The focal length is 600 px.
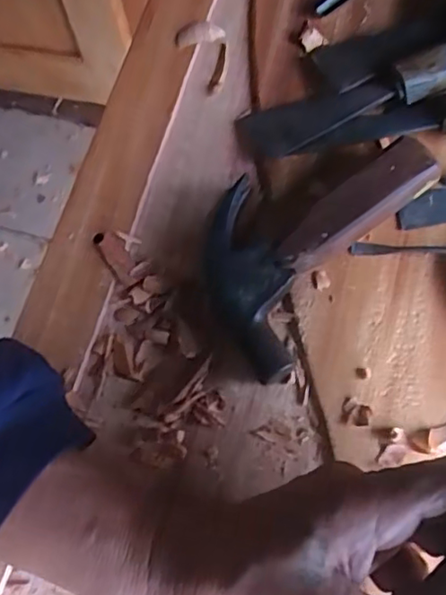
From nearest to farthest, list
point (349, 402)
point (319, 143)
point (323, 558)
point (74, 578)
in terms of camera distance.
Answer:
point (323, 558), point (74, 578), point (349, 402), point (319, 143)

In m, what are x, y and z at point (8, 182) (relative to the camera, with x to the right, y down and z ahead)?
(-0.476, -0.261, 1.408)

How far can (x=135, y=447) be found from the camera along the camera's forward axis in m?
0.329

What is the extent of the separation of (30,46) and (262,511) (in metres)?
1.316

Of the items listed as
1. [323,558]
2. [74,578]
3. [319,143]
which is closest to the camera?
[323,558]

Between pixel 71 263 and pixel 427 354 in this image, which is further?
pixel 71 263

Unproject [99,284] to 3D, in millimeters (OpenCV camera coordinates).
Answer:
(-70, -8, 356)

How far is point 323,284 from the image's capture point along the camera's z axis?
33.5 centimetres

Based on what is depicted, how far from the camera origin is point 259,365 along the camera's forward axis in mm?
320

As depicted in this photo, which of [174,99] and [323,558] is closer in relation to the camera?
[323,558]

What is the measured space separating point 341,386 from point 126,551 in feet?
0.444

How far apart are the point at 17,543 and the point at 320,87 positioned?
29.4cm

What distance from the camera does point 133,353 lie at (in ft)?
1.123

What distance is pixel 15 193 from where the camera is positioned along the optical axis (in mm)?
1405

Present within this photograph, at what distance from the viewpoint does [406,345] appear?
0.322 m

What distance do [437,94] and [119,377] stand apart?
0.251m

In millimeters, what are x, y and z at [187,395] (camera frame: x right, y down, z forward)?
(-18, 52, 329)

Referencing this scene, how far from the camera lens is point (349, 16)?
386 millimetres

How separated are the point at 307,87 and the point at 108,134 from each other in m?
0.128

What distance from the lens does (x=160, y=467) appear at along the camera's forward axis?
323mm

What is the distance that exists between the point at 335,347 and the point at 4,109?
136.7cm

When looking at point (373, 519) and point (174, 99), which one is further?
point (174, 99)

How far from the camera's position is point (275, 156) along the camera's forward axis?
14.34 inches
